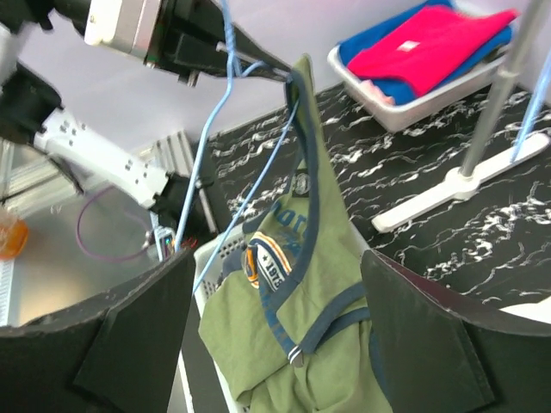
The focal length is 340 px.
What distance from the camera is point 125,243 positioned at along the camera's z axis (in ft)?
2.379

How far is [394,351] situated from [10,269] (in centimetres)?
91.7

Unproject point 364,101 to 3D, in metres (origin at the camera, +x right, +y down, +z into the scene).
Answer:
(0.193, -0.245, 0.755)

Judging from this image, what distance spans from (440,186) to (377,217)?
0.439 feet

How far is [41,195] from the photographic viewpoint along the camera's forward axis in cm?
87.3

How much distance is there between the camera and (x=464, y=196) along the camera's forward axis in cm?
61.5

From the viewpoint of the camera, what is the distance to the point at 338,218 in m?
0.431

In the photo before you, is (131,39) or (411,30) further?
(411,30)

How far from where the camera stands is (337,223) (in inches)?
16.90

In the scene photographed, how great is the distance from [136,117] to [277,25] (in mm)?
399

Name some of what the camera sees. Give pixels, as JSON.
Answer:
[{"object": "hanger", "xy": [227, 52]}]

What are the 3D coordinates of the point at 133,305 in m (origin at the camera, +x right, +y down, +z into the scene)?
(-0.037, 0.024, 0.085)

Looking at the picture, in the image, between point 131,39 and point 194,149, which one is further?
point 194,149

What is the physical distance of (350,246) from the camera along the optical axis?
1.412 feet

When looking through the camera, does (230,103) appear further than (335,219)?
Yes

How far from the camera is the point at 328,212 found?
428mm

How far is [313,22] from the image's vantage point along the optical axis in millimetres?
782

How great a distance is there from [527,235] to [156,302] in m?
0.651
